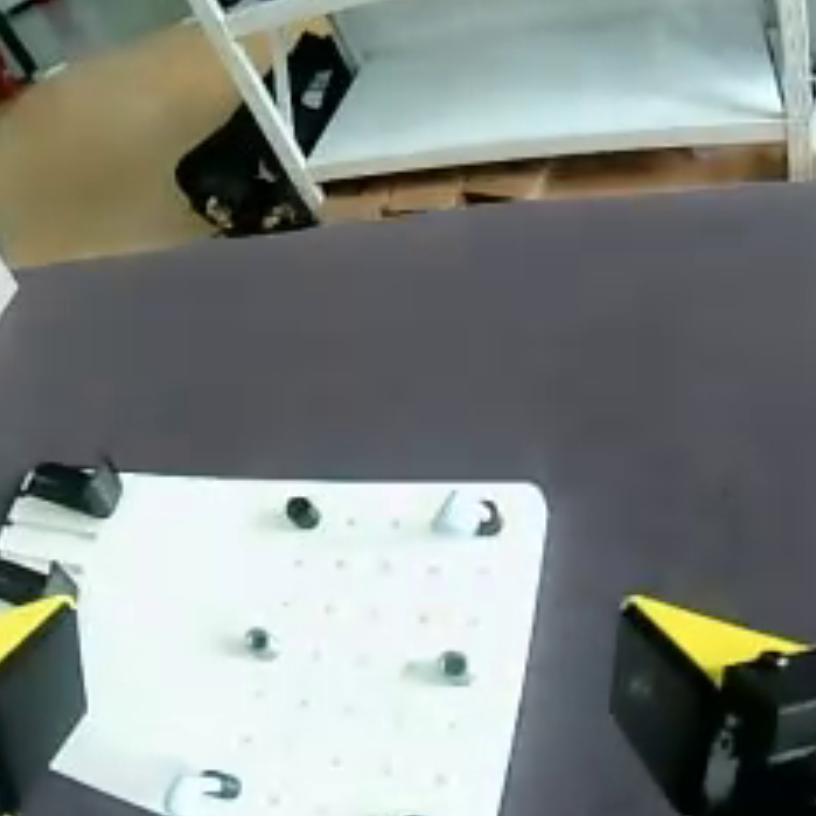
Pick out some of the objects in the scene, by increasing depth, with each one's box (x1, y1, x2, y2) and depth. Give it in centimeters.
1. white metal shelf: [312, 25, 788, 182], 154.0 cm
2. cardboard box: [462, 161, 550, 207], 155.9 cm
3. cardboard box: [382, 168, 462, 217], 164.5 cm
4. cardboard box: [322, 179, 389, 224], 172.5 cm

